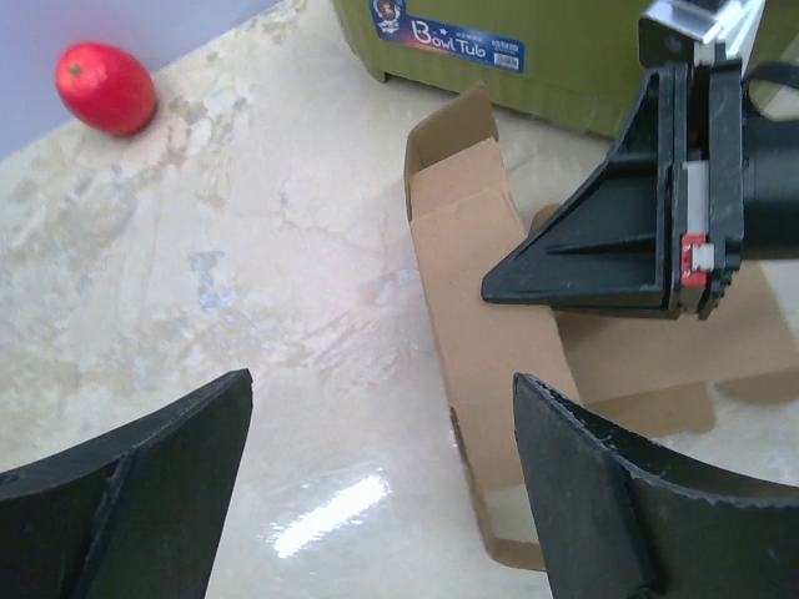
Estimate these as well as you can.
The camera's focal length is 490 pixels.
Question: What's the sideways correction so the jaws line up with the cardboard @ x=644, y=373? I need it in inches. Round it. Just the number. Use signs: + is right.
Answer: 6

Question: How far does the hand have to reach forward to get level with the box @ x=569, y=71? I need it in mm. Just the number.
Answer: 241

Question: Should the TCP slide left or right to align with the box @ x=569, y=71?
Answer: right

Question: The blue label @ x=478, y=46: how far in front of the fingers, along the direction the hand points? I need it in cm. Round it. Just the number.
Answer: 27

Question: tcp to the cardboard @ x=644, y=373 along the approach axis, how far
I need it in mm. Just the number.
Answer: 95

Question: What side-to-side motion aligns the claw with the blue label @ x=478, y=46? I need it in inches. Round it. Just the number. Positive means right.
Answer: 2

